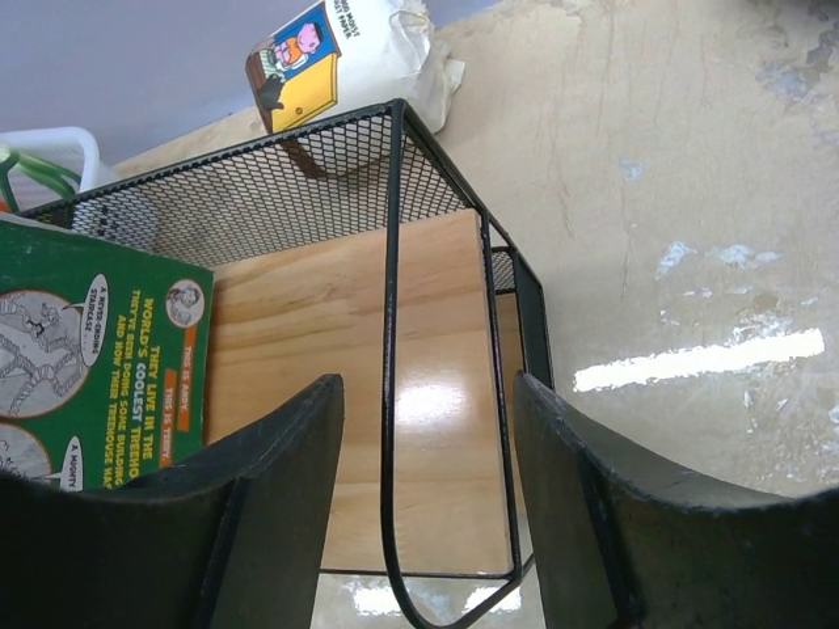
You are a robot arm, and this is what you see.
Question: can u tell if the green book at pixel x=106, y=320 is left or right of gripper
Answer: Left!

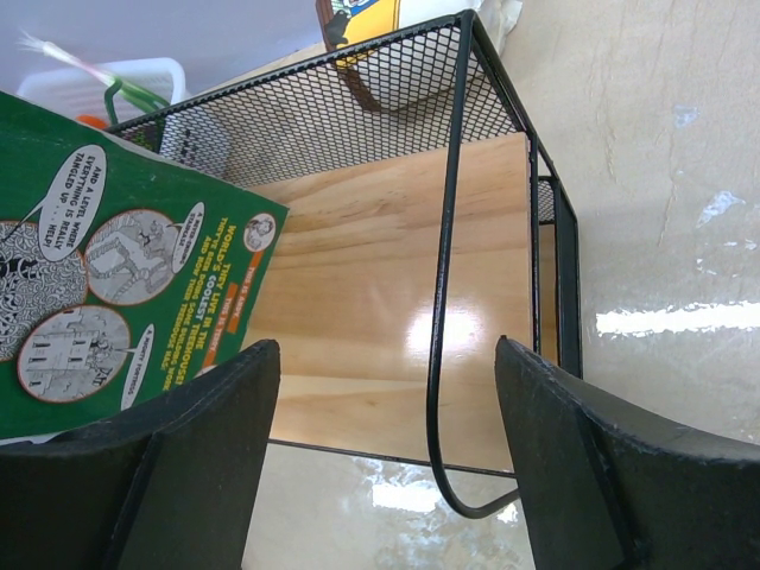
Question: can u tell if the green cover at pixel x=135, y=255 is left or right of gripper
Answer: Left!

